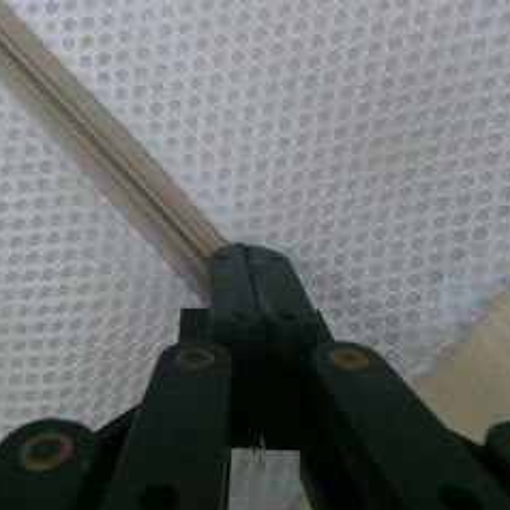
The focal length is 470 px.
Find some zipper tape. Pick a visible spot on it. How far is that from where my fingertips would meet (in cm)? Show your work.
Where the fingertips would meet: at (241, 284), depth ≈ 11.2 cm
Zipper tape: at (106, 138), depth ≈ 9.9 cm
Forward = object depth − fingertip depth = 9.9 − 11.2 = -1.3 cm
Right of the fingertips ≈ -3.0 cm
Down from the fingertips ≈ -3.2 cm
Distance = √(forward² + right² + down²) = √((-1.3)² + (-3.0)² + (-3.2)²) = 4.6 cm
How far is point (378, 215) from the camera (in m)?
0.09
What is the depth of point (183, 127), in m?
0.10
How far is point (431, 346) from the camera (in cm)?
9.2
